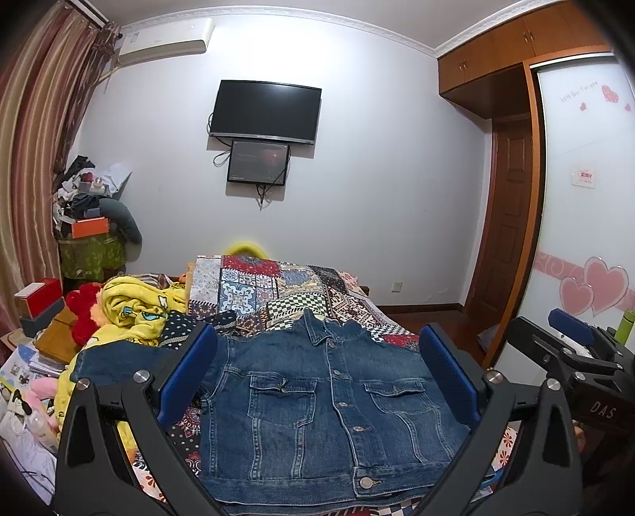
If you measured straight from the denim jacket near [325, 401] to the spot at pixel [282, 87] with a ruler, what would you get?
Options: 2.99 meters | 5.09 meters | 1.03 meters | 1.75 meters
1.75 meters
Please tell me whether the patchwork quilt near [278, 289] or the yellow blanket near [135, 309] is farther from the camera.
Options: the yellow blanket | the patchwork quilt
the patchwork quilt
From where this photo was taken, how far away is the spot at pixel [492, 86]?
Options: 1.14 meters | 1.65 meters
1.14 meters
